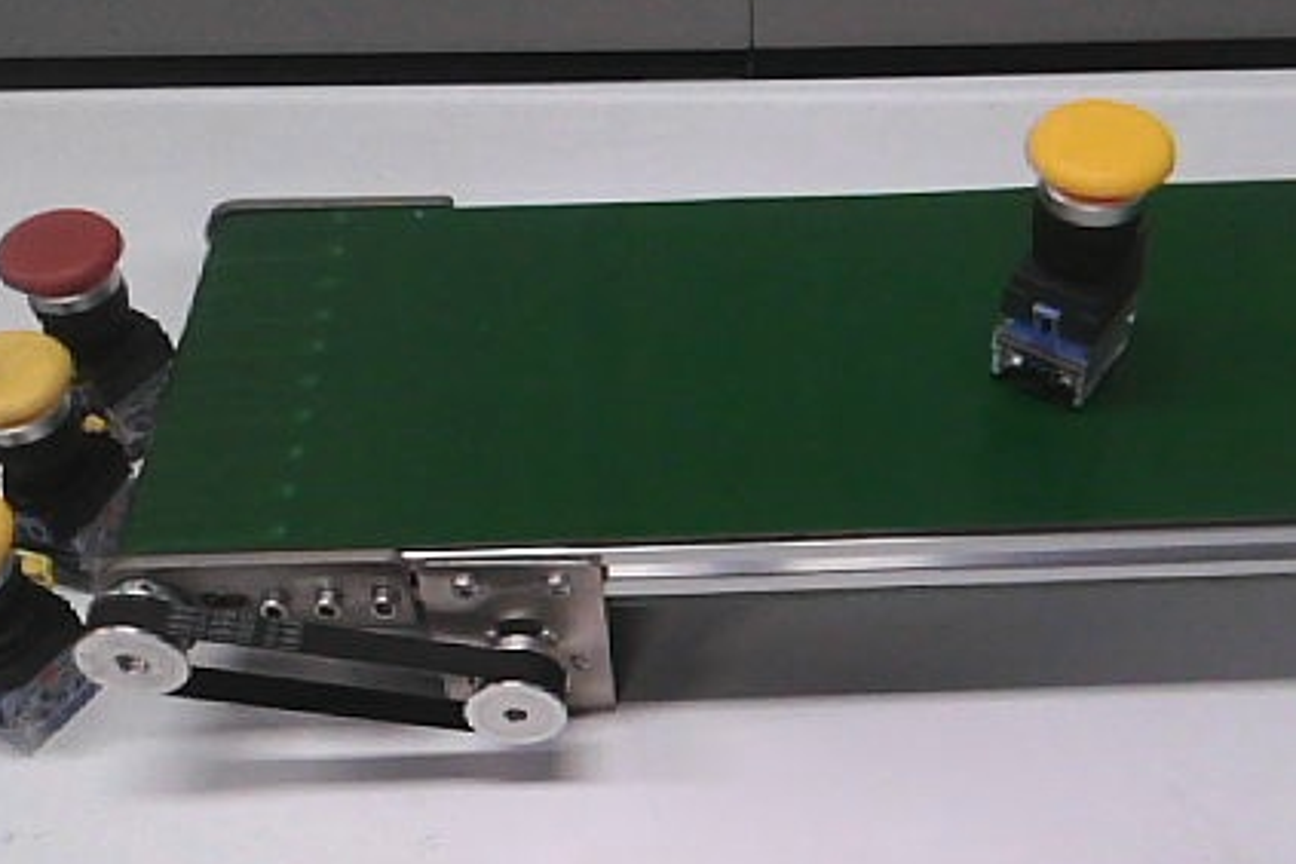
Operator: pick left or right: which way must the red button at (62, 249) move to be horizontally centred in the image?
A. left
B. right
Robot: B
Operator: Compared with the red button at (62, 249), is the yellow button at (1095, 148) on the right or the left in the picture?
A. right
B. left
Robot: A
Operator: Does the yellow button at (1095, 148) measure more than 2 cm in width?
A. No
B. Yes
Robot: B
